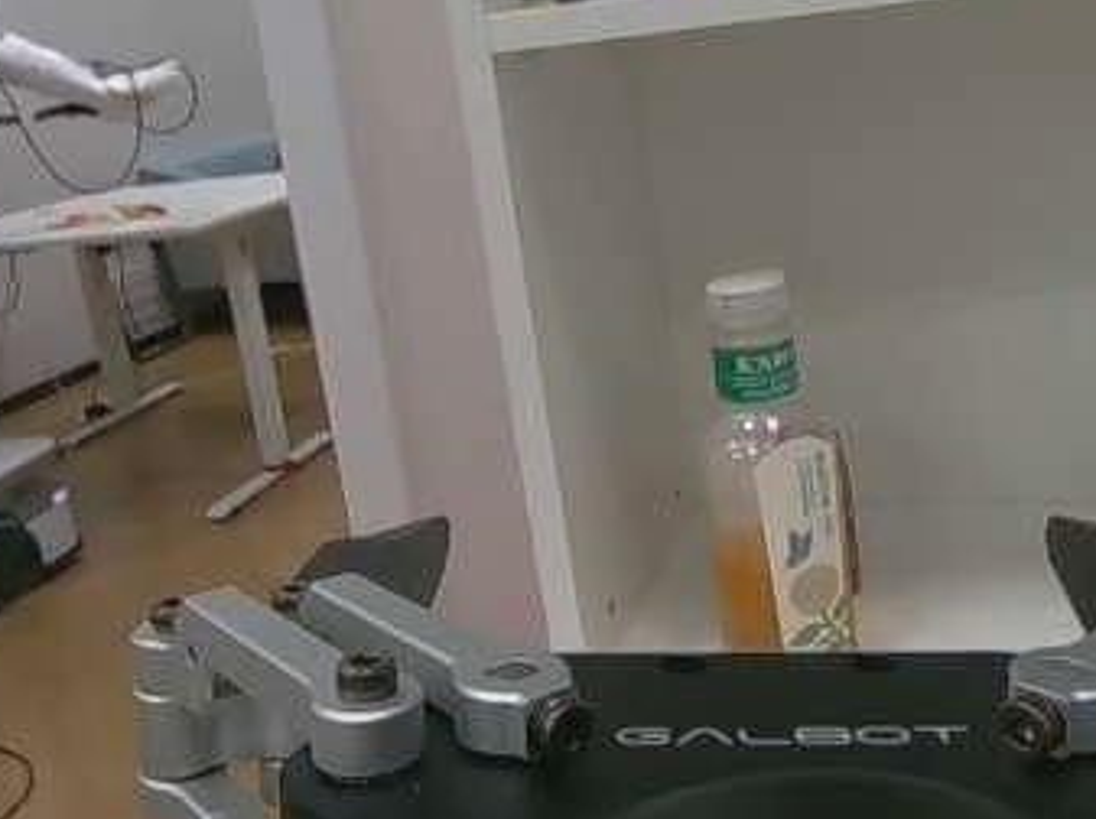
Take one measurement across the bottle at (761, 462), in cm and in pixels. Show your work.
True size: about 6.5 cm
Endpoints: (706, 468), (839, 455)
Size in pixels = sqrt((839 - 706)^2 + (468 - 455)^2) = 134 px
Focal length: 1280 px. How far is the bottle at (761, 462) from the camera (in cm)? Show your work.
Distance from the camera = focal length * true size / size in pixels = 1280 * 6.5 / 134 = 62.1 cm
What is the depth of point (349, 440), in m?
0.91
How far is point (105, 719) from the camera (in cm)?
223.1
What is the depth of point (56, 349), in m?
4.65
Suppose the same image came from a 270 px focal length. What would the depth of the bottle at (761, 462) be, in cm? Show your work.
Distance from the camera = focal length * true size / size in pixels = 270 * 6.5 / 134 = 13.1 cm
